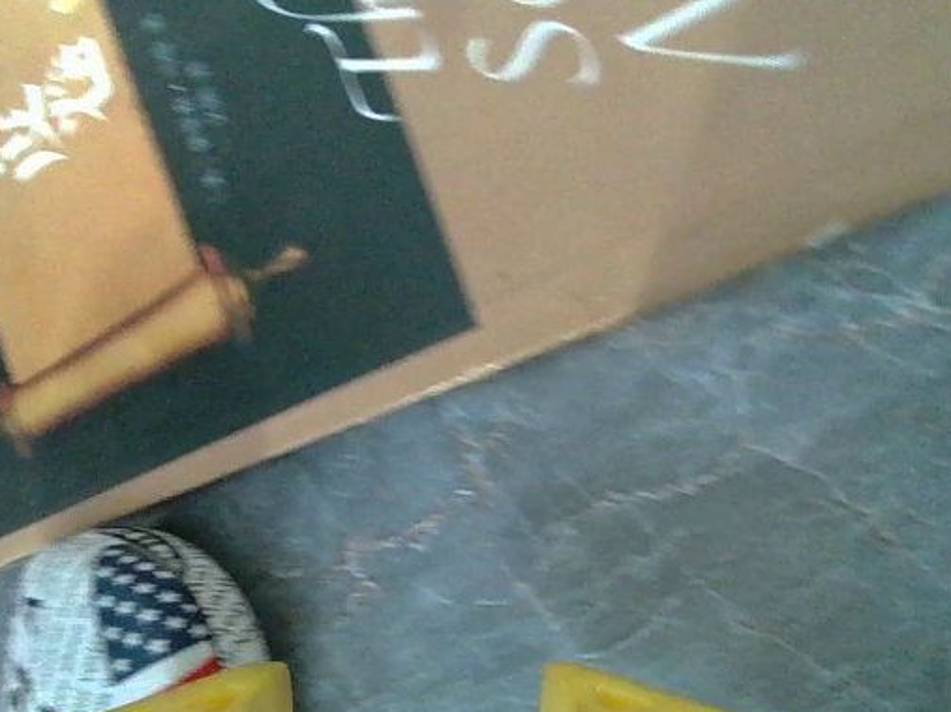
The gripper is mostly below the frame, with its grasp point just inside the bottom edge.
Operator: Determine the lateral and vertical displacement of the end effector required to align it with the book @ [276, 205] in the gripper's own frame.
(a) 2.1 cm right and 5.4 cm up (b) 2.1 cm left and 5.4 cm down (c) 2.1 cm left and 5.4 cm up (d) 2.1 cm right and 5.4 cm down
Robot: (c) 2.1 cm left and 5.4 cm up
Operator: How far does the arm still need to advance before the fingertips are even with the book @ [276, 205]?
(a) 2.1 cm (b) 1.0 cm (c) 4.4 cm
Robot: (c) 4.4 cm
